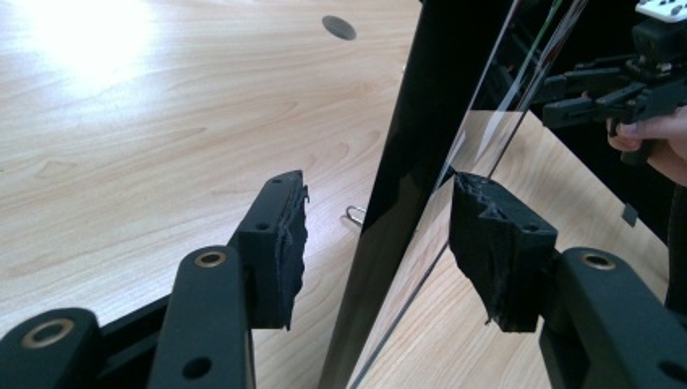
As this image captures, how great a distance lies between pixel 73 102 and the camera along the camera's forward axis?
0.250 meters

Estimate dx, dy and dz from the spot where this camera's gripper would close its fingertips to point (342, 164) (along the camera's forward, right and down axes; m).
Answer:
(0.213, -0.010, -0.035)

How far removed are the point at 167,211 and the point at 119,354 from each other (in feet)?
0.626

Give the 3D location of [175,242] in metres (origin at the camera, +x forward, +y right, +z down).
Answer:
(0.227, -0.108, 0.031)

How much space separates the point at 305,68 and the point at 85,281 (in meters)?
0.284

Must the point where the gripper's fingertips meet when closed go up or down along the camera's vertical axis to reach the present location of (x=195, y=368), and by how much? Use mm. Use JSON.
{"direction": "down", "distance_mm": 17}

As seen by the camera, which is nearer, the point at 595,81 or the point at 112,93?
the point at 112,93

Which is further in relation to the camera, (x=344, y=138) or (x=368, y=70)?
(x=368, y=70)

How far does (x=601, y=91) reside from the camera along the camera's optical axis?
363 mm

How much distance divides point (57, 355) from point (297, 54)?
38.6 centimetres

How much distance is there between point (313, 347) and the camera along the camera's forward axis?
0.226 meters

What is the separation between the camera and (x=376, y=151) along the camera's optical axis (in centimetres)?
35.5

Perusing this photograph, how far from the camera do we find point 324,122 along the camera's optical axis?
0.348 m

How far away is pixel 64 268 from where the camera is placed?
0.636ft

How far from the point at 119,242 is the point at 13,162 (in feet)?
0.263

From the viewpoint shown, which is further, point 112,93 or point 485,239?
point 112,93

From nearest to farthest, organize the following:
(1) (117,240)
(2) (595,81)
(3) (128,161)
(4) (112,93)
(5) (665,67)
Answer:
(1) (117,240)
(3) (128,161)
(4) (112,93)
(5) (665,67)
(2) (595,81)

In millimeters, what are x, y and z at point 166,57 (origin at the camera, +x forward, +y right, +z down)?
(309, -157, -121)

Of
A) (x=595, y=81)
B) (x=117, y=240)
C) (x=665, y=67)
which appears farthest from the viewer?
(x=595, y=81)

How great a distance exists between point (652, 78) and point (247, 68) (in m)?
0.381

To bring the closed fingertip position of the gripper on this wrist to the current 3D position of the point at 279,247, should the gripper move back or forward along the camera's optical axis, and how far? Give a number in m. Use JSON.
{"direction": "back", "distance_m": 0.034}

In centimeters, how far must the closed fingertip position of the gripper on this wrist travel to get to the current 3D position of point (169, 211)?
17.6

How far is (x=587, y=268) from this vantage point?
65 mm

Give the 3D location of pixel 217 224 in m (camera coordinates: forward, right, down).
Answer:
(0.245, -0.088, 0.021)

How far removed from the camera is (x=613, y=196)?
20.34 inches

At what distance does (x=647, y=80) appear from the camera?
326 millimetres
